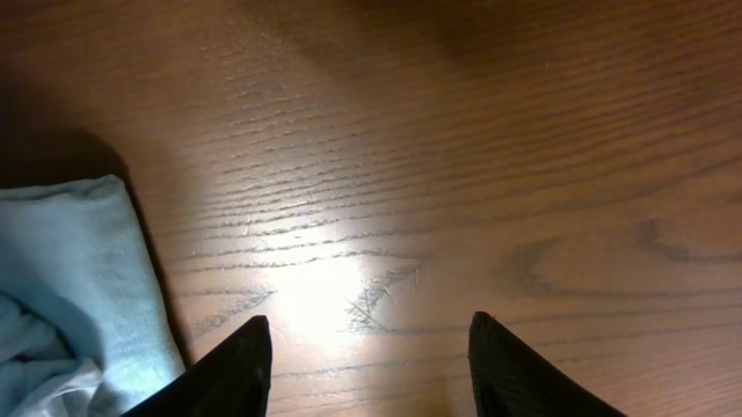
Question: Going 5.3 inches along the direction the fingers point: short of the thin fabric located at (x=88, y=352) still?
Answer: No

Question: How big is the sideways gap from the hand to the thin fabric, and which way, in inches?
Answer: Left by 5.4 inches

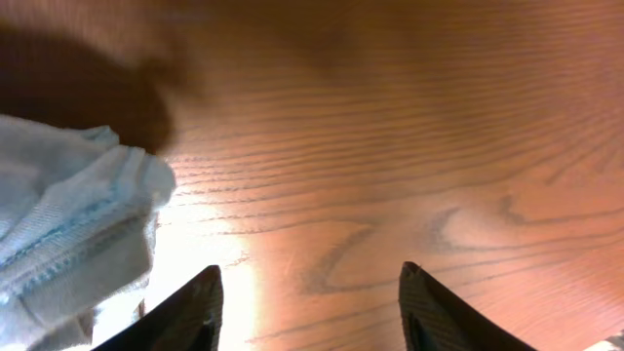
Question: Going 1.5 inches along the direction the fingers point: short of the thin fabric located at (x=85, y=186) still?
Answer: No

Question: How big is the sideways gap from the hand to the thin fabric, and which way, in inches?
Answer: Left by 3.0 inches

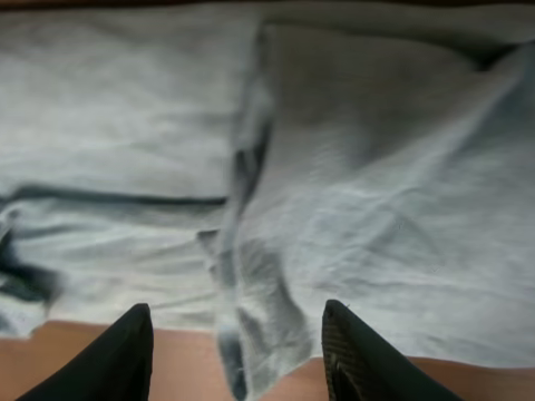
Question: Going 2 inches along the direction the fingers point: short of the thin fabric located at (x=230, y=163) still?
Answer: Yes

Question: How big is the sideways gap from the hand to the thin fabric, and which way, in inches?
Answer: Left by 0.1 inches

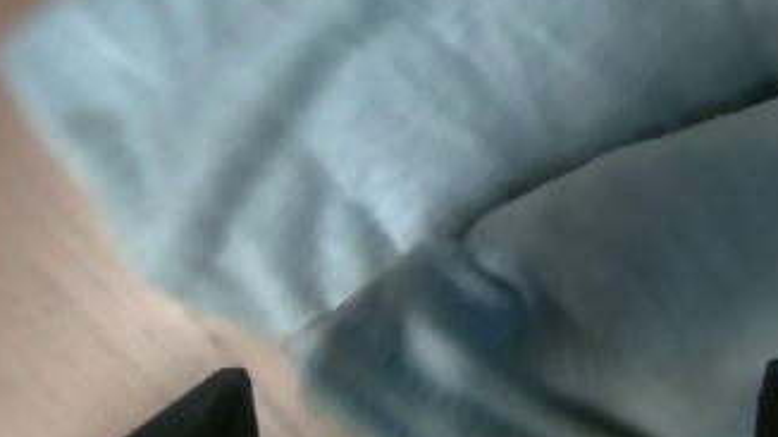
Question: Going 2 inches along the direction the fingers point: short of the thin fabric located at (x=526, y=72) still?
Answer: Yes

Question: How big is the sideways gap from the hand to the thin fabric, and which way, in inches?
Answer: Right by 0.2 inches

